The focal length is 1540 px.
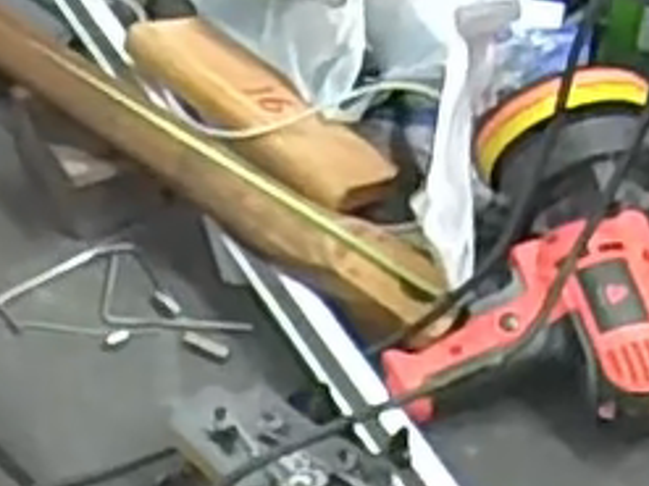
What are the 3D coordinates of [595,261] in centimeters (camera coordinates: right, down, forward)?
(16.0, 1.1, 91.6)

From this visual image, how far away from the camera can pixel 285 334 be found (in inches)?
36.88

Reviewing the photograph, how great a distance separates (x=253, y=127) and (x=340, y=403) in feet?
0.690

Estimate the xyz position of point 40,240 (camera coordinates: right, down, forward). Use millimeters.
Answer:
(-185, -2, 1002)

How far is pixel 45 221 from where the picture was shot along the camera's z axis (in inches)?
40.76

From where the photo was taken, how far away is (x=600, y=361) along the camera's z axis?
895 millimetres

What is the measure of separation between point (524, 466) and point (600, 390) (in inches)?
2.45

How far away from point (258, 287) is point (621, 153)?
0.769 feet

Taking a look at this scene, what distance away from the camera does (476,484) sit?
0.891m

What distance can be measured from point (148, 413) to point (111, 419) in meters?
0.022

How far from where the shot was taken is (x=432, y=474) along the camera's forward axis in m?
0.857

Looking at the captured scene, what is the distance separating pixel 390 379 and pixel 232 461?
115 mm

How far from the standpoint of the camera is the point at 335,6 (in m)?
1.039

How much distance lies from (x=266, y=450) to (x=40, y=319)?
20.2 centimetres

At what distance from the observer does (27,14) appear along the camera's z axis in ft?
3.614

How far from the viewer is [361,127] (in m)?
1.049

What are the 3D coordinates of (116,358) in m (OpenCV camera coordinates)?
(-0.126, 0.070, 0.936)

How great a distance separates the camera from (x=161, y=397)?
2.974 feet
